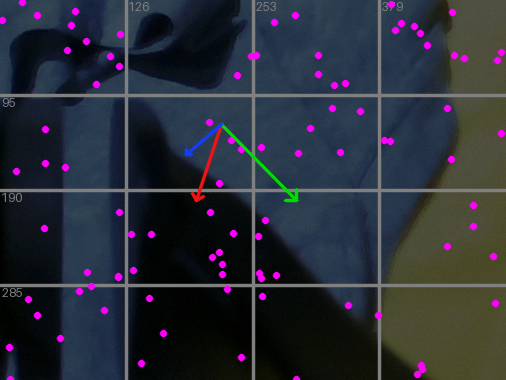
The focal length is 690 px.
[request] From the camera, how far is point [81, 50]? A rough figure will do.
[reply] 10 in
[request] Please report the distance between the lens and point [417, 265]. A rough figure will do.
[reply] 9 in
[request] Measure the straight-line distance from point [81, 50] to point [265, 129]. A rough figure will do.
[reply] 3 in
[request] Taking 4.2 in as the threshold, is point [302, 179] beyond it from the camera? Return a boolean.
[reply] true
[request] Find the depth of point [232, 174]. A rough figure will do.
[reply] 9 in
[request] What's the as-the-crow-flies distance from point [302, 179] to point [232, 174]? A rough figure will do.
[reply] 1 in
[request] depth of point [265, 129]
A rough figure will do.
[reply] 10 in
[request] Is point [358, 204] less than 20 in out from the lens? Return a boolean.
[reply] true
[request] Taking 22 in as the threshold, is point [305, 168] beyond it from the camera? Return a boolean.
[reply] false
